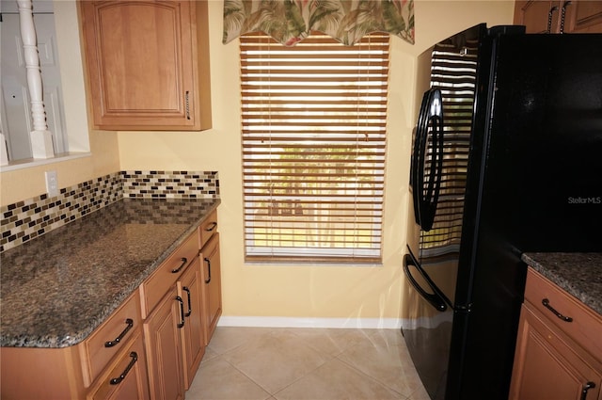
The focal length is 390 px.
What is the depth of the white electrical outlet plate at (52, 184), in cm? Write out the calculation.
Opposite edges: (50, 171), (53, 196)
True span ≈ 12.0 cm
Span in the image = √((53 − 50)² + (196 − 171)²) = 25 px
Distance = focal length × true span ÷ span in the image = 390 × 12.0 ÷ 25 = 187.2 cm
